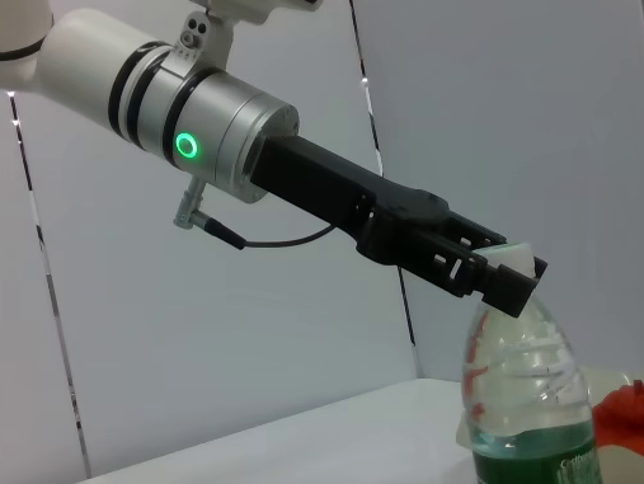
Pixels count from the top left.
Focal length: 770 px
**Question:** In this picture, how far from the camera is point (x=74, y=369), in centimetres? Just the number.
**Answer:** 80.6

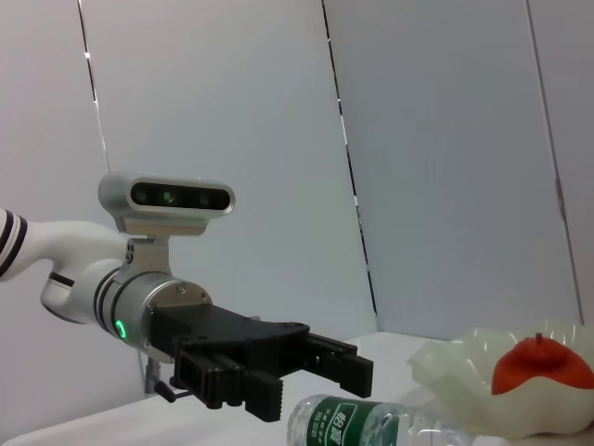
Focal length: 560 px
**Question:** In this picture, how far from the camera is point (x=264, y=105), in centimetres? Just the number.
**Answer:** 94.0

